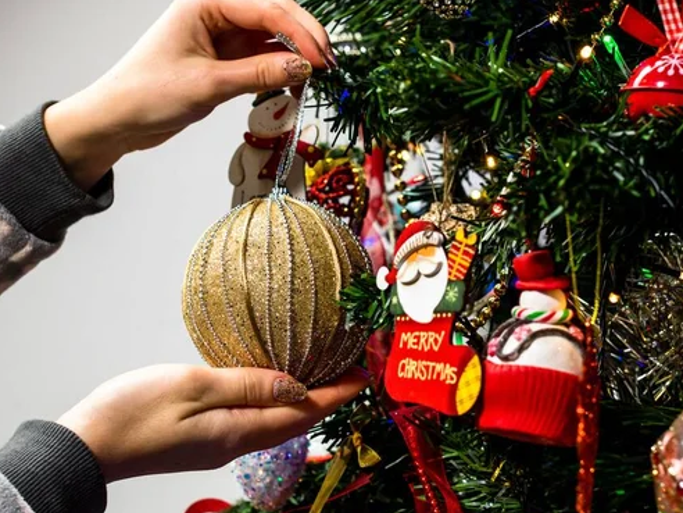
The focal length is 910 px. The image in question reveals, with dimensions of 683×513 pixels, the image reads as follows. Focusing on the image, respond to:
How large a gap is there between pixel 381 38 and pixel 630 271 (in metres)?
0.26

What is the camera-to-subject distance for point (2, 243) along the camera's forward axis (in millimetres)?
810

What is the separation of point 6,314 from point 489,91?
125cm

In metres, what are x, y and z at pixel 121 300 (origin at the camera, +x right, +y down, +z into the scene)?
(-0.36, 0.07, 1.47)

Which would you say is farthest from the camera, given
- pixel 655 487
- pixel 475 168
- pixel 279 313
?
pixel 475 168

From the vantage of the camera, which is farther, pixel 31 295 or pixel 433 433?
pixel 31 295

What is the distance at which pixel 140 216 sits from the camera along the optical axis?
1468mm

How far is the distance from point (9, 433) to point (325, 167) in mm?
997

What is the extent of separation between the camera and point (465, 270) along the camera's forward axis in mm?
522

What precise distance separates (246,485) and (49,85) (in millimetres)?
946

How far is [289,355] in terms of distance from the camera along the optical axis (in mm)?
629

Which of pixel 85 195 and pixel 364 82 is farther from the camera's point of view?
pixel 85 195

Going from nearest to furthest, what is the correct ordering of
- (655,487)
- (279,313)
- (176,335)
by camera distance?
(655,487) < (279,313) < (176,335)

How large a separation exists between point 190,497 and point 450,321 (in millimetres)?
1029

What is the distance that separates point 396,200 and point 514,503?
346mm

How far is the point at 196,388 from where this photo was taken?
638 mm

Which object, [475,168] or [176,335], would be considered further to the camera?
[176,335]

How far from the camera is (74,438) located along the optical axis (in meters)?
0.63

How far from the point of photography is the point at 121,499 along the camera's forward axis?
1481mm

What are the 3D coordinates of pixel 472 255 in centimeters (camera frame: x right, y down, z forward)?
(8, 0, 53)

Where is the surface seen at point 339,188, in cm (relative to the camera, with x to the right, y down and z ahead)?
(0, -6, 79)

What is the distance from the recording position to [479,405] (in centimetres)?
50

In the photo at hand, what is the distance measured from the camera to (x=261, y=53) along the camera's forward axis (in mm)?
733
